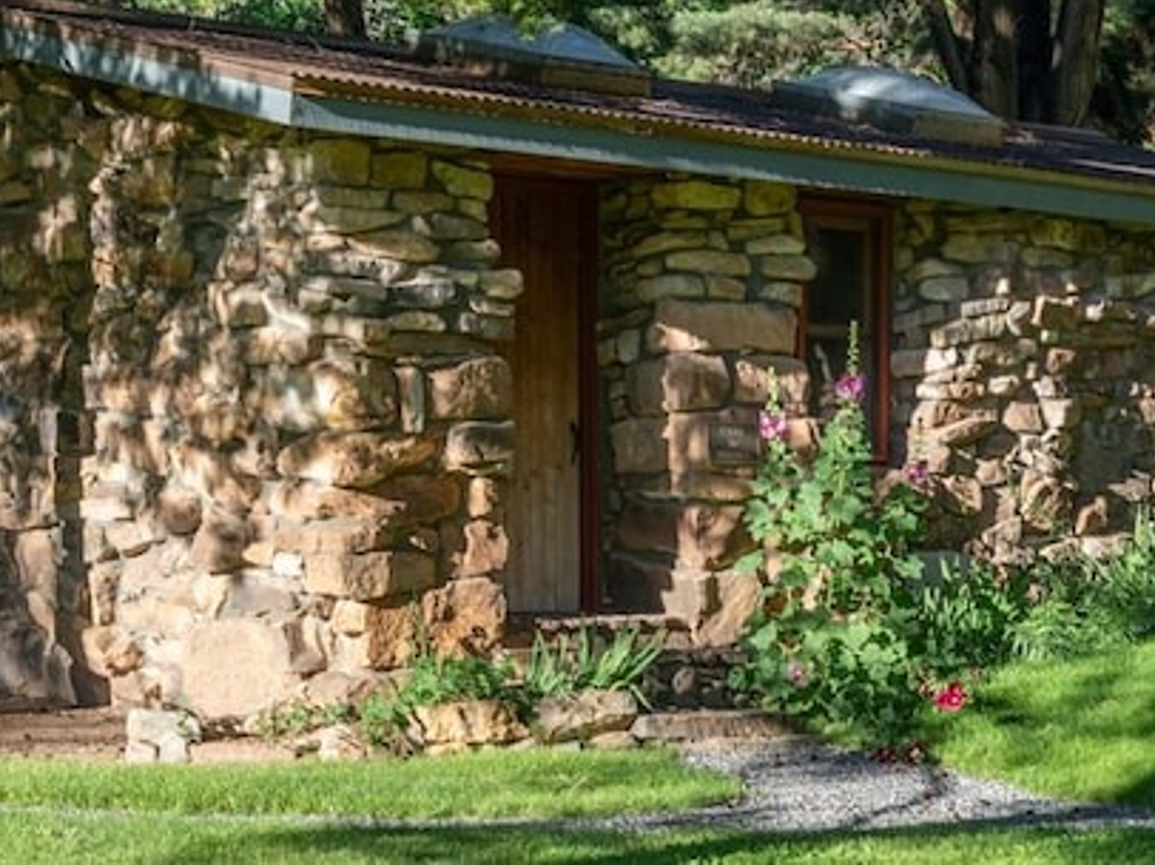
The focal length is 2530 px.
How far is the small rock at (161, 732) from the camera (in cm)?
1114.8
